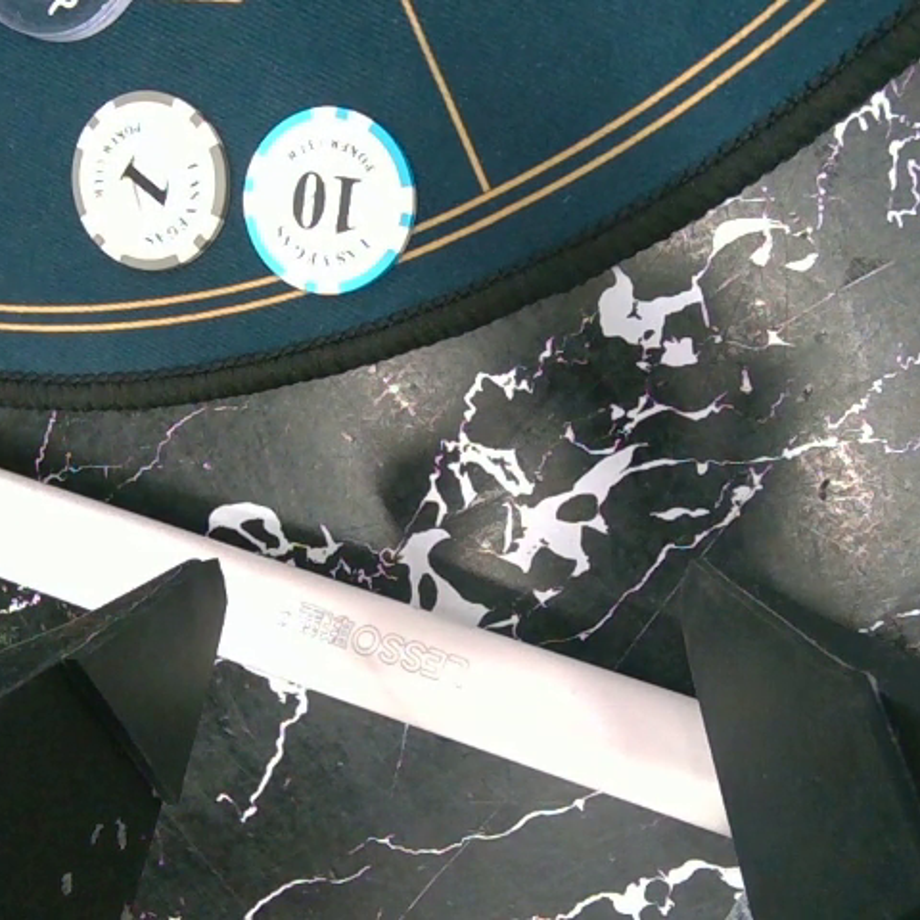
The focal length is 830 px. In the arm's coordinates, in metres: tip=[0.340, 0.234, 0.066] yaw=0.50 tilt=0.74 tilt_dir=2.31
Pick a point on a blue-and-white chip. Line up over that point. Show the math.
Blue-and-white chip: pixel (326, 177)
Going straight down, the gripper lands at: (496, 516)
Offset right in the picture ≈ -0.037 m
Offset up in the picture ≈ 0.077 m
Picture right, in the arm's axes = (cos(yaw), sin(yaw)) = (cos(0.50), sin(0.50)) = (0.878, 0.479)
Picture up, in the arm's axes = (-sin(yaw), cos(yaw)) = (-0.479, 0.878)
Move = offset right · picture right + offset up · picture up = -0.037 · (0.878, 0.479) + 0.077 · (-0.479, 0.878) = (-0.069, 0.050) m
New position = tip + move = (0.340, 0.234) + (-0.069, 0.050) = (0.271, 0.284) m
Distance to move = √((-0.069)² + 0.050²) = 0.085 m
Lined up before the move (within 0.02 m)? 0.085 ≥ 0.02, so no
